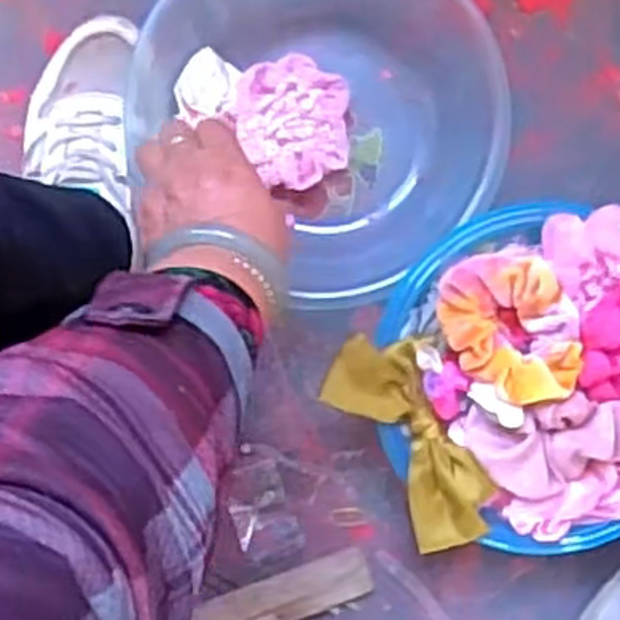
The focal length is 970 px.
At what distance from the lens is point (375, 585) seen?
0.701m

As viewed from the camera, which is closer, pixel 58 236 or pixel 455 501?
pixel 58 236

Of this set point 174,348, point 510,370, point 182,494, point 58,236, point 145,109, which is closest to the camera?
point 182,494

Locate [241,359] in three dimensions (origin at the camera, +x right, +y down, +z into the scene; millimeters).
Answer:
(-29, 22, 422)

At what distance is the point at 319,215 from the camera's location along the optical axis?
691mm

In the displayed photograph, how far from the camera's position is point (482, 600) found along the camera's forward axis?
704mm

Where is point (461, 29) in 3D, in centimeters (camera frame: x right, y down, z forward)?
(10.0, -18.3, 63.3)

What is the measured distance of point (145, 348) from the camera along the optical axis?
363 mm

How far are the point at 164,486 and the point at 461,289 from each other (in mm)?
305

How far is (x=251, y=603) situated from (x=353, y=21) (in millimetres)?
414

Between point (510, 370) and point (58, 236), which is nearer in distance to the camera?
point (58, 236)

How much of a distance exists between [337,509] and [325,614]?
3.00 inches

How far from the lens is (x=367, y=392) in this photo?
2.003 ft

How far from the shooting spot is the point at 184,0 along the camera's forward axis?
0.639m

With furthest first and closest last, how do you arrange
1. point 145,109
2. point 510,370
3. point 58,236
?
point 145,109
point 510,370
point 58,236

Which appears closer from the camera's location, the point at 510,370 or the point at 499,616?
the point at 510,370

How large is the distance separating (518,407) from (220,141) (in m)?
0.235

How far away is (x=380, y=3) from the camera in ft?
2.222

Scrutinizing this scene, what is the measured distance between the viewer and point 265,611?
671 millimetres

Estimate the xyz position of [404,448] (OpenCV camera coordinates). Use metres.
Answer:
(0.062, 0.091, 0.625)

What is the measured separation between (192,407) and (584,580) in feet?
1.444

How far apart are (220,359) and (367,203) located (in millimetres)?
309

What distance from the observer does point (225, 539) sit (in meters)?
0.692
